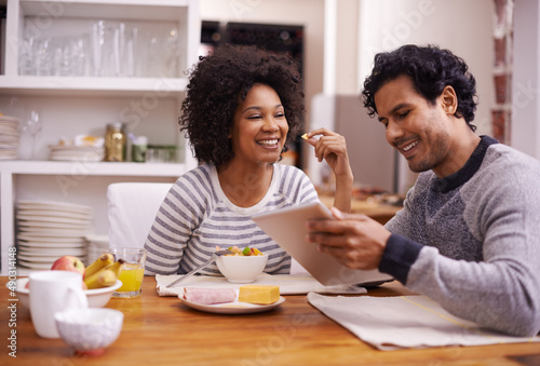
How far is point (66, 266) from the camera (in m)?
1.176
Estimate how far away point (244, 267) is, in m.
1.504
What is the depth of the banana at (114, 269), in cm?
127.3
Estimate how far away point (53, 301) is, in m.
1.031
